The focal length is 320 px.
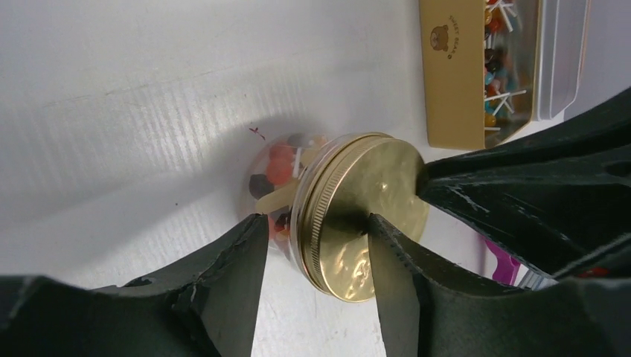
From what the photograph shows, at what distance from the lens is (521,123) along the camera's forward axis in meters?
0.32

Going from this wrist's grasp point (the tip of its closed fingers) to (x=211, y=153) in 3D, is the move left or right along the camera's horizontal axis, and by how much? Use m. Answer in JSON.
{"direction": "left", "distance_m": 0.054}

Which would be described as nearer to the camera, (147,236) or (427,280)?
(427,280)

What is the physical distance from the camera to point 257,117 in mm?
179

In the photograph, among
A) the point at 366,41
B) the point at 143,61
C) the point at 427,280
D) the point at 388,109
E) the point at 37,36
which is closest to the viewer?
the point at 427,280

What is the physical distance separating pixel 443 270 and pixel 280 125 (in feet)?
0.44

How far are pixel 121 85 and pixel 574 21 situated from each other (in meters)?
0.45

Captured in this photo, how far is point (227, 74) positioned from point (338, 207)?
0.09 meters

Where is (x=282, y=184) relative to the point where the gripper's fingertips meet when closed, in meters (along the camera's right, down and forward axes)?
(-0.018, -0.017, 0.023)

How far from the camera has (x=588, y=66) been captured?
58.3cm

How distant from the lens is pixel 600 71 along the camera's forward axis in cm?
57.4

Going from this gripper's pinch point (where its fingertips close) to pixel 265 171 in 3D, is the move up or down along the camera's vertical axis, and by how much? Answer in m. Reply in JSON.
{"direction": "up", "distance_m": 0.024}

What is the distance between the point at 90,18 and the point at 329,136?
0.14 meters

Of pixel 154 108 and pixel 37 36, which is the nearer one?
pixel 37 36

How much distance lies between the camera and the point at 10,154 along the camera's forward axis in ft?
0.38

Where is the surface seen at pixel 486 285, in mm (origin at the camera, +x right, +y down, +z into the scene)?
(35, 22, 68)

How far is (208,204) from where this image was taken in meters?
0.17

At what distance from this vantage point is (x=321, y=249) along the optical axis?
0.14 meters

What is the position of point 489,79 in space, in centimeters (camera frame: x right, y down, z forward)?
(17.1, -10.3, 32.5)

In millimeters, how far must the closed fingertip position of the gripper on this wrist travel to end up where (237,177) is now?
55

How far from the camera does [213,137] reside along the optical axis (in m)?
0.17

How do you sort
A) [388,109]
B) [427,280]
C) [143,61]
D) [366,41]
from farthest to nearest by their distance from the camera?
[388,109]
[366,41]
[143,61]
[427,280]

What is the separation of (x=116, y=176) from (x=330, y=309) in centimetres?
17.5

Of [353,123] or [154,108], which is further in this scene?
[353,123]

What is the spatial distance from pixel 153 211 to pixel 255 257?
0.211ft

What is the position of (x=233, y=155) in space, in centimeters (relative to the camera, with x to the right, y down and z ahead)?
(-4.6, -1.4, 17.3)

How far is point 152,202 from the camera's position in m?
0.15
